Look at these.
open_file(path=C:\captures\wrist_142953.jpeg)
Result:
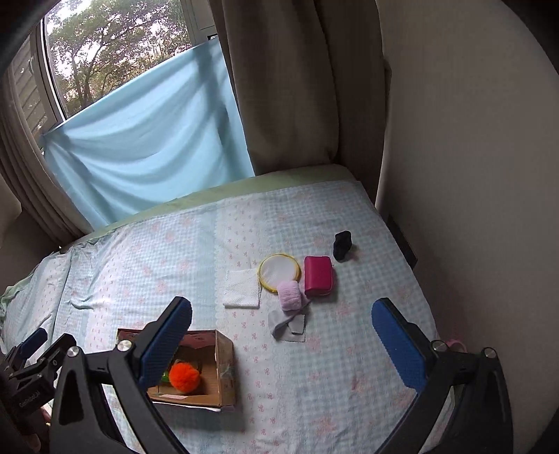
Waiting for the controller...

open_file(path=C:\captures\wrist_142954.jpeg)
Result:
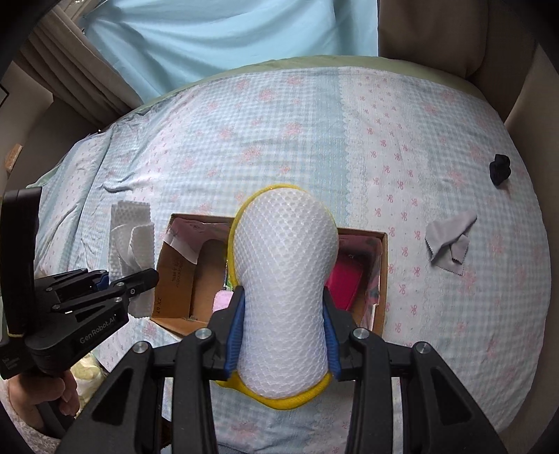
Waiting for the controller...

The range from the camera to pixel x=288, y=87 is 464 millimeters.
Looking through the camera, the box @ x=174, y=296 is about 316 millimeters away.
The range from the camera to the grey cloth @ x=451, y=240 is 267 millimeters.
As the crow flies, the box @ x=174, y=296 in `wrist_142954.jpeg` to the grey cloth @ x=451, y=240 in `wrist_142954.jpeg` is 466 millimeters.
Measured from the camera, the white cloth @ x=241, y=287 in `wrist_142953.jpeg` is 566 millimeters away.
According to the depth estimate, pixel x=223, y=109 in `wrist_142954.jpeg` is 505 millimeters from the camera.
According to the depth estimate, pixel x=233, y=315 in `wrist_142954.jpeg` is 91 millimeters from the camera.
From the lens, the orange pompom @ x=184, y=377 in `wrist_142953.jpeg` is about 378 millimeters away.
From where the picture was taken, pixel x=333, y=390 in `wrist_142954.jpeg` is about 266 millimeters away.
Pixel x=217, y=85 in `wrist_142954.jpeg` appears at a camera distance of 544 millimeters.
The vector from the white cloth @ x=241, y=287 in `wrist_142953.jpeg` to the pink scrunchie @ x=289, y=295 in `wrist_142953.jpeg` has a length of 153 millimeters.
